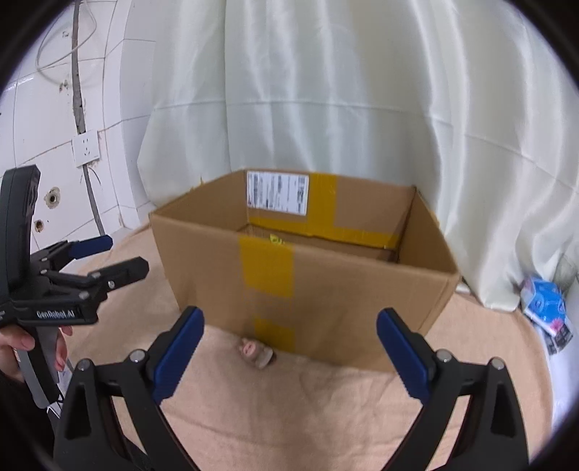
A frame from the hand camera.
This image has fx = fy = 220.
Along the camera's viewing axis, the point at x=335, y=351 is 231 mm out.
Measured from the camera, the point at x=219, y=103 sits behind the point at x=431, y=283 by 200 mm.
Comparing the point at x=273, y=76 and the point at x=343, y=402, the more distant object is the point at x=273, y=76.
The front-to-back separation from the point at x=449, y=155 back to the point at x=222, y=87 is 89 mm.
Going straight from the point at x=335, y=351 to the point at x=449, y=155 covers 305 mm.
